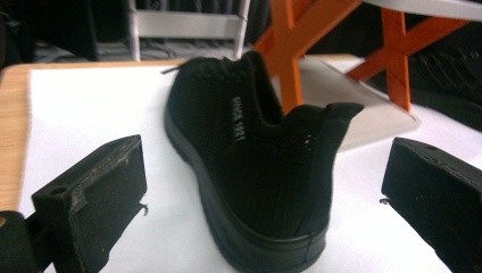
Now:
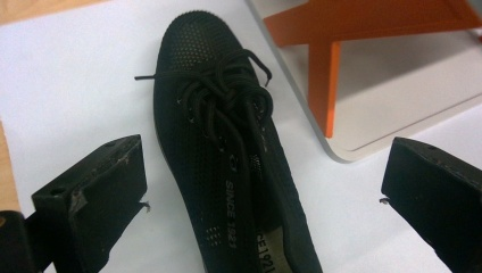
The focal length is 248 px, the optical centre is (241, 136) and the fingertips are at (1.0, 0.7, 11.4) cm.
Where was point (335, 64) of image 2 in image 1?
[298, 80]
